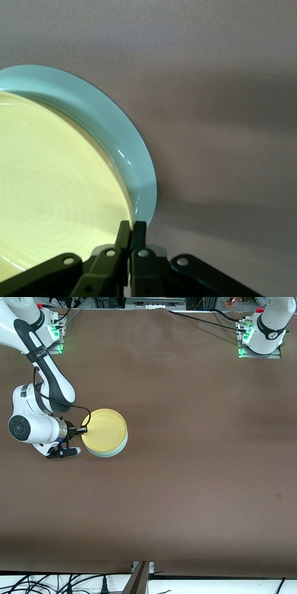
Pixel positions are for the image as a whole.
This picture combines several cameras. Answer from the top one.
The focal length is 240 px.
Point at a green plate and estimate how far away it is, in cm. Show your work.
Pixel: (117, 141)
Edge pixels: (12, 66), (157, 188)
Size in the image = √((157 − 12)² + (188 − 66)²) = 189 px
Real size ≈ 13.7 cm
Depth = focal length × real size / size in the image = 240 × 13.7 / 189 = 17.4 cm
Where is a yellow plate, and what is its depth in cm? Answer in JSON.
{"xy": [26, 192], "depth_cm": 19.8}
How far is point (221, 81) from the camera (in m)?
0.138
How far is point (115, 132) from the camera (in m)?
0.167
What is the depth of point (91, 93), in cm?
16.2
